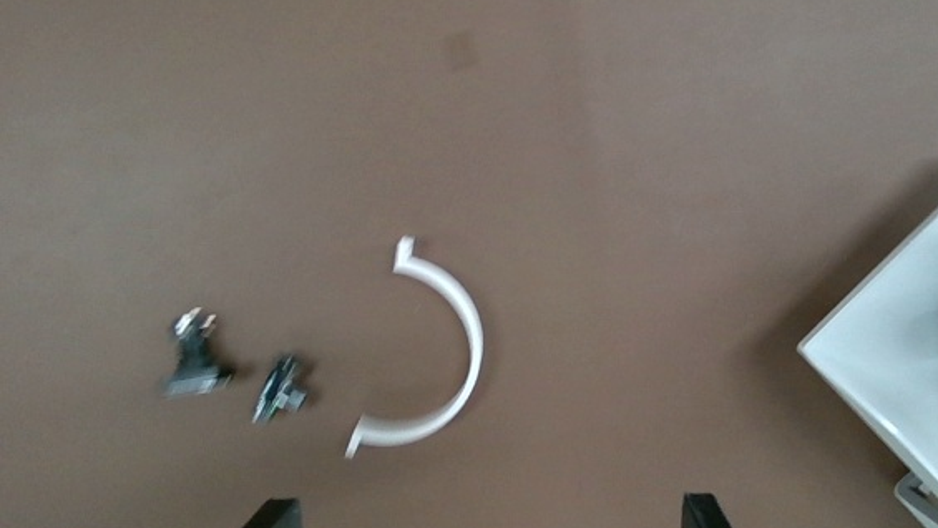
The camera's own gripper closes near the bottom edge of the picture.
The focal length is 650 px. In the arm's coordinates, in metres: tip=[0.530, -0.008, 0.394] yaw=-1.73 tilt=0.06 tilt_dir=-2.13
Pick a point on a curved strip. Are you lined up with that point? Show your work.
Curved strip: pixel (371, 430)
Spot straight below the gripper: (500, 287)
Offset right in the image ~ -0.119 m
Offset up in the image ~ -0.125 m
Image right, in the arm's axes = (cos(yaw), sin(yaw)) = (cos(-1.73), sin(-1.73)) = (-0.159, -0.987)
Image up, in the arm's axes = (-sin(yaw), cos(yaw)) = (0.987, -0.159)
Move = offset right * image right + offset up * image up = -0.119 * (-0.159, -0.987) + (-0.125) * (0.987, -0.159) = (-0.104, 0.137) m
Target = tip + move = (0.530, -0.008) + (-0.104, 0.137) = (0.426, 0.129) m
Length of the move = sqrt((-0.104)**2 + 0.137**2) = 0.172 m
Lined up (within 0.02 m)? 0.172 >= 0.02, so no
